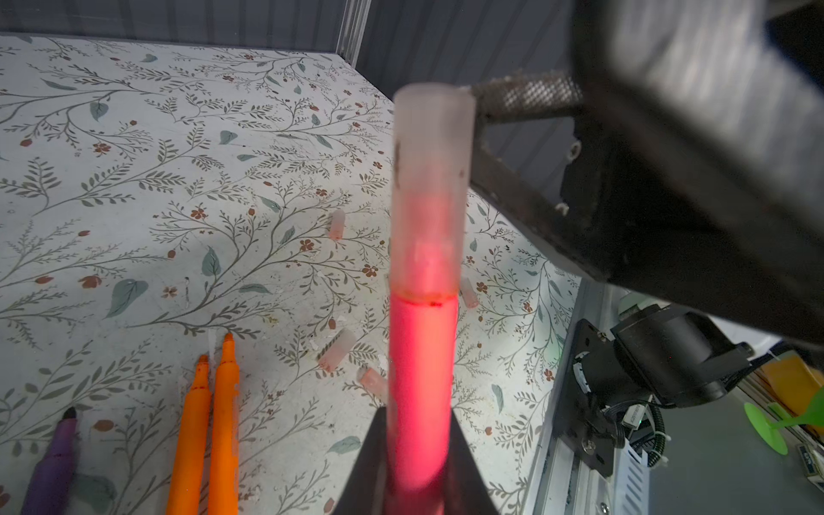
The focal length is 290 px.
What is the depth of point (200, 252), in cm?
26.9
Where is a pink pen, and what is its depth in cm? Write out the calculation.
Location: (427, 358)
Opposite edges: (390, 298), (457, 300)
Apparent size = √((457 − 390)² + (300 − 298)²) = 67 px
True size ≈ 1.4 cm
Depth = focal length × true size ÷ apparent size = 290 × 1.4 ÷ 67 = 6.1 cm
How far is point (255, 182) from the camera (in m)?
0.347
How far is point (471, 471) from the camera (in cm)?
6.2
